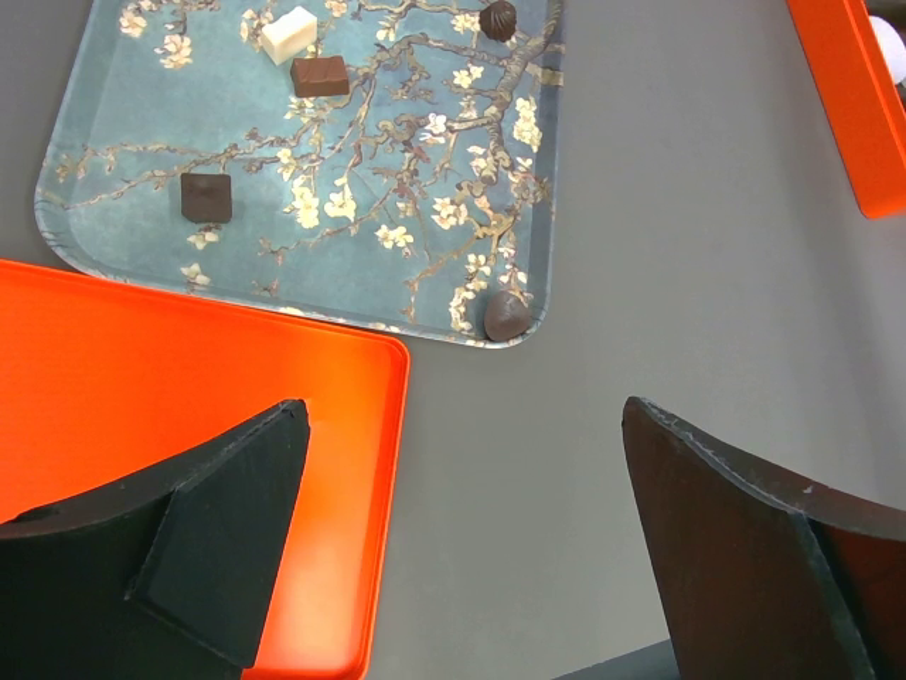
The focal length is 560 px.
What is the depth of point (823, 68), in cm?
54.8
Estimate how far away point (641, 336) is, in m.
0.421
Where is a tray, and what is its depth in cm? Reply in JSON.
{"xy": [394, 201], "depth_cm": 37.2}
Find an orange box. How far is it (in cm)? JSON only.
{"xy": [859, 98], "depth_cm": 52.2}
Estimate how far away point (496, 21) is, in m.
0.418
